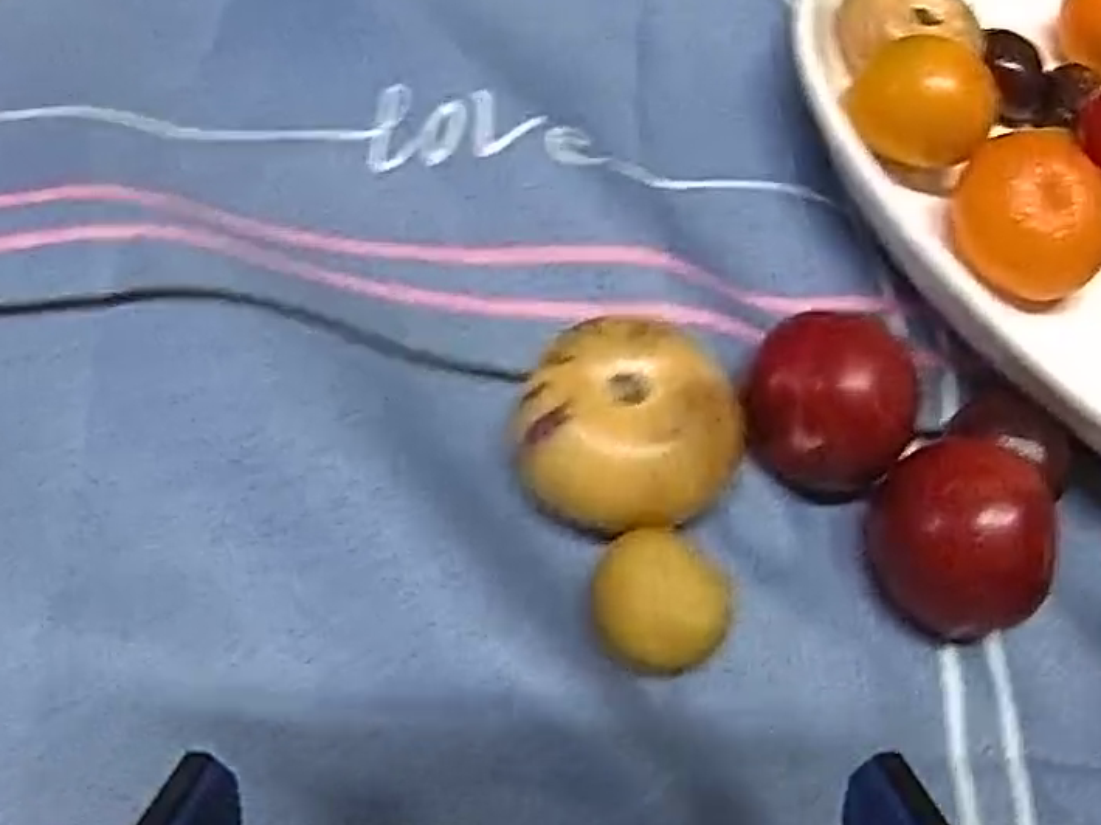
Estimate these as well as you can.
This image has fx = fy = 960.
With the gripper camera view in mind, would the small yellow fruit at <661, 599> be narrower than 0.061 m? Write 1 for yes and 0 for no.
1

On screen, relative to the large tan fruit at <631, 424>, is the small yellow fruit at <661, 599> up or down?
Down.

